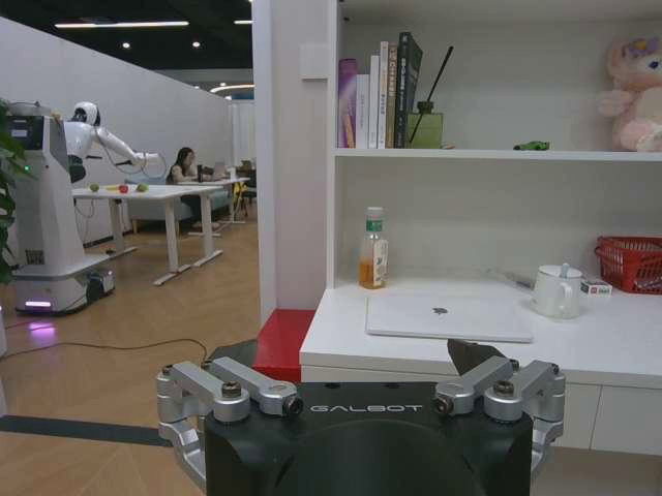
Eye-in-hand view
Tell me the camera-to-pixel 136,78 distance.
Estimated at 5.37m.
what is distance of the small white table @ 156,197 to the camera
Looks like 3.34m.
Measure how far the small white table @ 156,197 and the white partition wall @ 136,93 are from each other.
They're about 2.88m apart.
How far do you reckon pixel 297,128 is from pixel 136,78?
The distance is about 5.27m.
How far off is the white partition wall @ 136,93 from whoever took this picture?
5.38m, roughly.
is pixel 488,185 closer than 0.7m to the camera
No.
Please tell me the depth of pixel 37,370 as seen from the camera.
It's about 2.06m away.
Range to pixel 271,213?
I'd say 1.25m.
